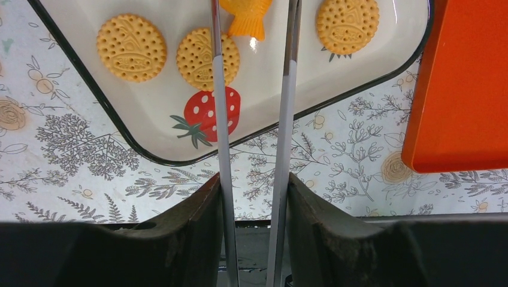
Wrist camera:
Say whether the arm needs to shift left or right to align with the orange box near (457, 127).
right
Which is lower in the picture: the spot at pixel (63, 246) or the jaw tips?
the spot at pixel (63, 246)
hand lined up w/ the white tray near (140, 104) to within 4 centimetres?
no
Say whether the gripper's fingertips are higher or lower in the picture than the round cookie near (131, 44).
lower
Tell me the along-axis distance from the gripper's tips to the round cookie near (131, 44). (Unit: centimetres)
9.7 centimetres
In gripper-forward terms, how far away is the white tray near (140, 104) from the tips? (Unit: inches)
3.3 inches
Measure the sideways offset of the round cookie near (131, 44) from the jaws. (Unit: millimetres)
91 millimetres left
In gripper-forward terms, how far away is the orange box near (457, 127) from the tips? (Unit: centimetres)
10.0 centimetres
